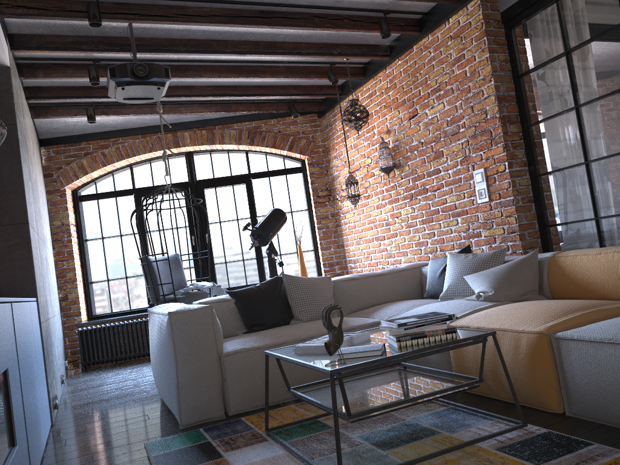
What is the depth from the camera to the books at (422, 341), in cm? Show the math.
Edges: (388, 342), (457, 337)
True size across the line of sight ~ 29.1 cm
Size in the image = sqrt((457 - 388)**2 + (342 - 337)**2) = 69 px
Focal length ~ 540 px
Distance from the camera = focal length * true size / size in the image = 540 * 29.1 / 69 = 227.7 cm
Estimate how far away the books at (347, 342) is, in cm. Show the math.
Edges: (294, 350), (369, 334)
True size across the line of sight ~ 35.6 cm
Size in the image = sqrt((369 - 294)**2 + (350 - 334)**2) = 77 px
Distance from the camera = focal length * true size / size in the image = 540 * 35.6 / 77 = 249.7 cm
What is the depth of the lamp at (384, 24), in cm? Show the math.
Edges: (383, 13), (389, 36)
True size across the line of sight ~ 19.7 cm
Size in the image = sqrt((389 - 383)**2 + (36 - 13)**2) = 24 px
Distance from the camera = focal length * true size / size in the image = 540 * 19.7 / 24 = 443.2 cm
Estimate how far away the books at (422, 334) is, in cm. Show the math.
Edges: (387, 337), (455, 328)
True size across the line of sight ~ 28.8 cm
Size in the image = sqrt((455 - 387)**2 + (337 - 328)**2) = 69 px
Distance from the camera = focal length * true size / size in the image = 540 * 28.8 / 69 = 225.4 cm
